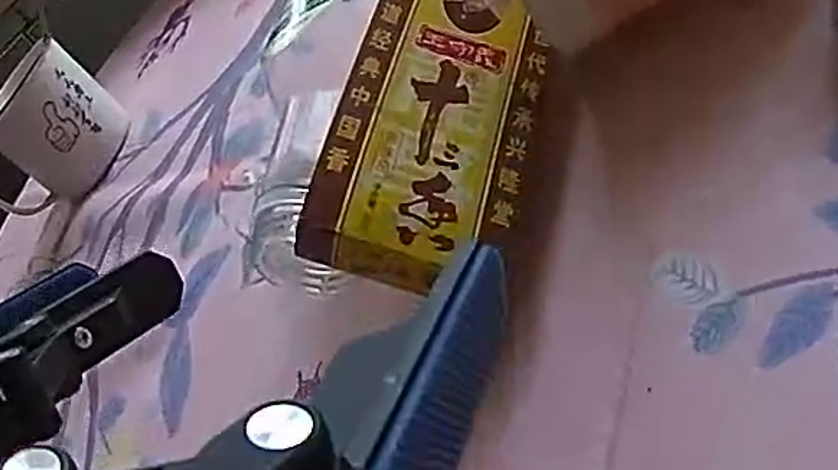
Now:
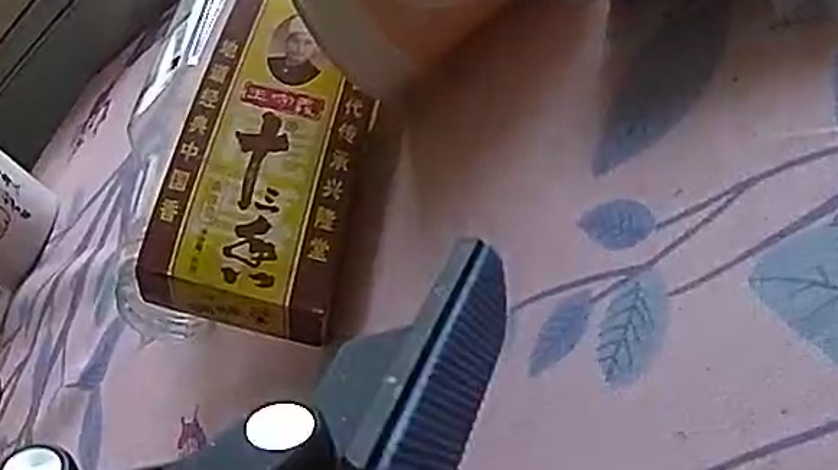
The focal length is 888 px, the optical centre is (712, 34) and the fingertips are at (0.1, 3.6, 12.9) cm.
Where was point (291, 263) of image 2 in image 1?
[472, 226]
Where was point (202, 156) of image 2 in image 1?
[375, 103]
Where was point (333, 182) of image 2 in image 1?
[517, 142]
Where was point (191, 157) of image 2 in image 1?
[361, 103]
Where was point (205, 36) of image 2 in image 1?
out of view
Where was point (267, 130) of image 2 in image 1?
[445, 80]
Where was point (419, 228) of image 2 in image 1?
[608, 200]
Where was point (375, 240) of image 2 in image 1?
[553, 208]
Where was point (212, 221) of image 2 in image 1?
[387, 175]
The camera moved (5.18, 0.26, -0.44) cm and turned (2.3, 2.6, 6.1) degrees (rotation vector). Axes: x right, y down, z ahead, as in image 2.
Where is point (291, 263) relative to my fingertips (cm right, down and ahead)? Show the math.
Same point in image 1: (472, 226)
Lens distortion: too large to triangulate
Depth ~ 22.6 cm
Right of the camera ~ -12.0 cm
Down from the camera ~ 6.5 cm
From the fingertips = (right, down, depth) - fingertips = (-12.0, 6.5, 22.6) - (0.1, 3.6, 12.9) = (-12.1, 2.9, 9.7) cm
Between the fingers? no
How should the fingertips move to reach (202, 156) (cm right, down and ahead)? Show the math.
Same point in image 1: (375, 103)
Lens distortion: too large to triangulate
Depth ~ 23.5 cm
Right of the camera ~ -15.4 cm
Down from the camera ~ 3.7 cm
From the fingertips = (right, down, depth) - fingertips = (-15.4, 3.7, 23.5) - (0.1, 3.6, 12.9) = (-15.5, 0.1, 10.6) cm
Between the fingers? no
